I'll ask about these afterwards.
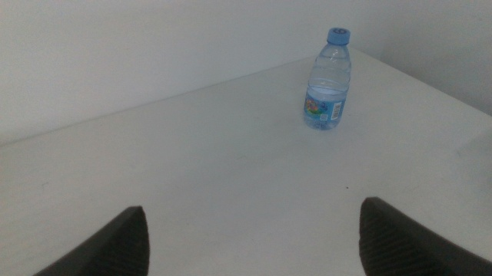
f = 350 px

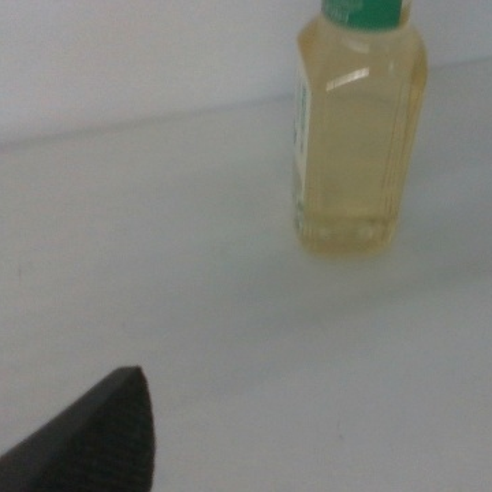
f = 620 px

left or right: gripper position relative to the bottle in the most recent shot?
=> left
